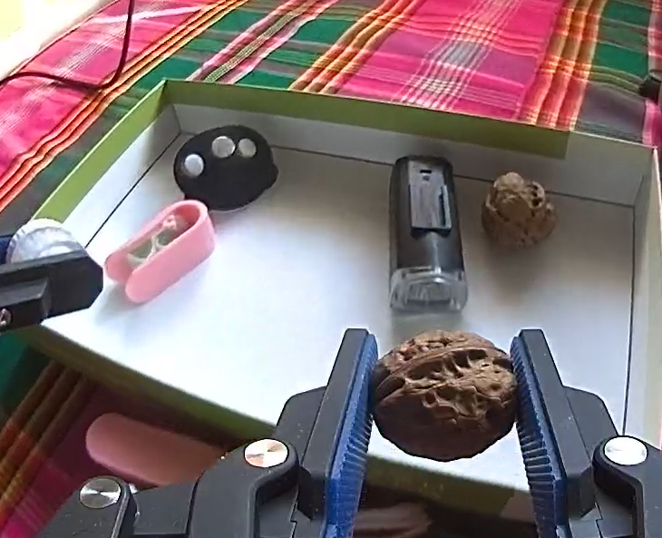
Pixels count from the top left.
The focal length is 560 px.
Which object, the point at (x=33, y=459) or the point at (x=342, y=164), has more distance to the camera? the point at (x=342, y=164)
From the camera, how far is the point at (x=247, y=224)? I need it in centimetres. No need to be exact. 24 cm
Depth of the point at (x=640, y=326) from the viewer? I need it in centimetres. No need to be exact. 17 cm
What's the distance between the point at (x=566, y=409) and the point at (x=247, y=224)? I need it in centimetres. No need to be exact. 18 cm
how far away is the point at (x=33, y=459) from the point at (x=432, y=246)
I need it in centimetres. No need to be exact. 17 cm
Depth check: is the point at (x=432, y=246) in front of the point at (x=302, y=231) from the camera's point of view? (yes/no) yes
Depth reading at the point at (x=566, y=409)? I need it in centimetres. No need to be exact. 9 cm
